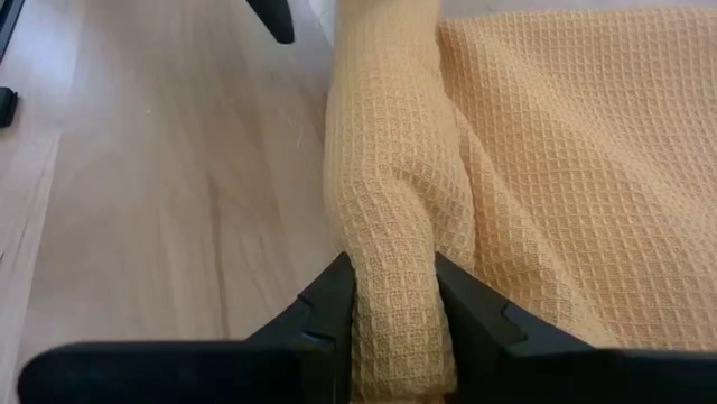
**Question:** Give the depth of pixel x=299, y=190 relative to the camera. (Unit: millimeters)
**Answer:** Approx. 124 millimeters

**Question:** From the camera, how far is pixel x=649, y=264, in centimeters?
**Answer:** Approx. 10.7 centimeters

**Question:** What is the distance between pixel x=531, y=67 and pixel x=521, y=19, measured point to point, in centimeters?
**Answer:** Approx. 2.7 centimeters

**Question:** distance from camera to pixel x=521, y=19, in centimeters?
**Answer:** Approx. 15.7 centimeters

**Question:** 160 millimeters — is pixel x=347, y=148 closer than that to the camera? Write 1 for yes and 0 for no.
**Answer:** 1

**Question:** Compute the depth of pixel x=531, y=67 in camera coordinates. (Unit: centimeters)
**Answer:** Approx. 14.8 centimeters

